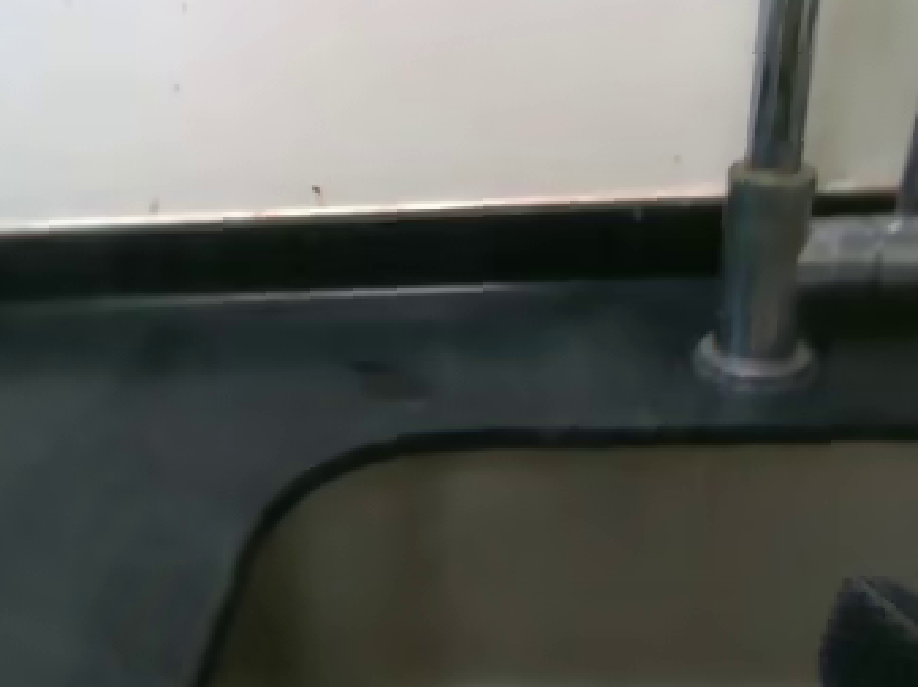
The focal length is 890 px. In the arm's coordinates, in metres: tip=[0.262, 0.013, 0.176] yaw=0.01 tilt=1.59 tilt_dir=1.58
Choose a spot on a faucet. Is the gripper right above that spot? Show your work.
Faucet: at (769, 202)
Going straight down, the gripper lands: below the image
Gap right in the image ≈ 0.151 m
Gap up in the image ≈ 0.297 m
Image right, in the arm's axes = (cos(yaw), sin(yaw)) = (cos(0.01), sin(0.01)) = (1.000, 0.010)
Image up, in the arm's axes = (-sin(yaw), cos(yaw)) = (-0.010, 1.000)
Move = gap right · image right + gap up · image up = 0.151 · (1.000, 0.010) + 0.297 · (-0.010, 1.000) = (0.148, 0.299) m
Goal = tip + move = (0.262, 0.013) + (0.148, 0.299) = (0.410, 0.312) m
Length of the move = √(0.148² + 0.299²) = 0.334 m
Lined up (within 0.02 m)? 0.334 ≥ 0.02, so no
